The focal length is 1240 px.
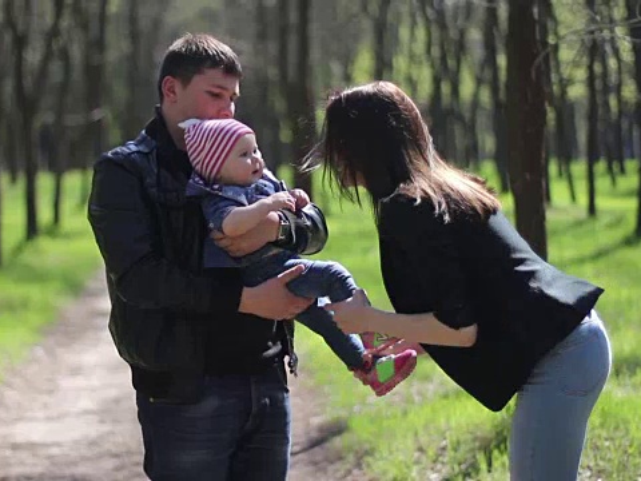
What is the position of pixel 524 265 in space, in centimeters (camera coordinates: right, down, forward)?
(59, 7, 363)

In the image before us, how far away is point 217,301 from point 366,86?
0.81 metres

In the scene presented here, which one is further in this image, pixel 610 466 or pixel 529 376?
pixel 610 466

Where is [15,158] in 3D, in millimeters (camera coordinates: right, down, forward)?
(-11331, -3051, 45785)

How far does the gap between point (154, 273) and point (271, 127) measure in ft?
160

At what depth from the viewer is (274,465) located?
367 cm

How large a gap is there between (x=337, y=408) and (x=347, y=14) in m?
42.2

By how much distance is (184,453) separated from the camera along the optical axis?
354cm

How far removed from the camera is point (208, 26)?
52988mm

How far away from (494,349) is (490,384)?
0.38 feet

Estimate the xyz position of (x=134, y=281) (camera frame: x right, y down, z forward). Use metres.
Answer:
(-0.51, 0.11, 3.39)

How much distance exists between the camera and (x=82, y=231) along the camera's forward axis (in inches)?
1157

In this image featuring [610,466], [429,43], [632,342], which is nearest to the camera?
[610,466]

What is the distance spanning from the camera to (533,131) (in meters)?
7.92

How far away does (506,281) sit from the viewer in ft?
11.8

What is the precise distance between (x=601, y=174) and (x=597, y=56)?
15798mm

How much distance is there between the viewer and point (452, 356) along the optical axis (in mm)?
3740

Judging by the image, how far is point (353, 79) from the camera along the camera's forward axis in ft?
173

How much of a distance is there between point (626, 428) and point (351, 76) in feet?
155

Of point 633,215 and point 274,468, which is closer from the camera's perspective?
point 274,468

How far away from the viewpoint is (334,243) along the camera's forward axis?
24.3 metres

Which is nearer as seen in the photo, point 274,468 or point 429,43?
point 274,468

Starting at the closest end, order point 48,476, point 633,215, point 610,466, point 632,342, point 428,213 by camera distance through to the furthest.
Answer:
point 428,213, point 610,466, point 48,476, point 632,342, point 633,215
